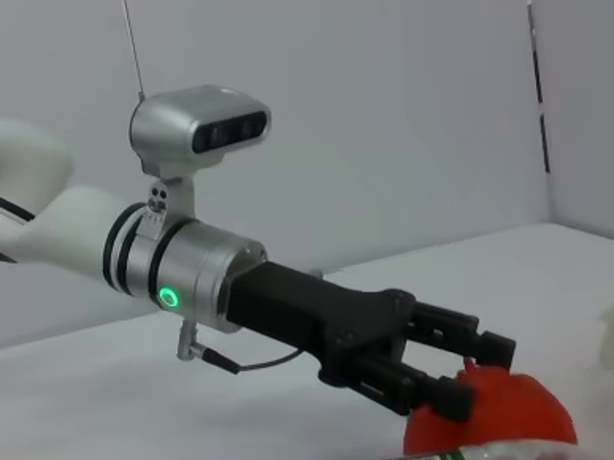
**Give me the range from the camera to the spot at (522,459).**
Maybe 42.8 centimetres.

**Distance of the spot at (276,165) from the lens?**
I'd estimate 93.5 centimetres.

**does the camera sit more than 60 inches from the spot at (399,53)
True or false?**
false

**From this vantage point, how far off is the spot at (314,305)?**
52.5 centimetres, roughly.

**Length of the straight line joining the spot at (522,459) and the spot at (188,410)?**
approx 30.4 centimetres

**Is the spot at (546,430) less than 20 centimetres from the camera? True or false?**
false

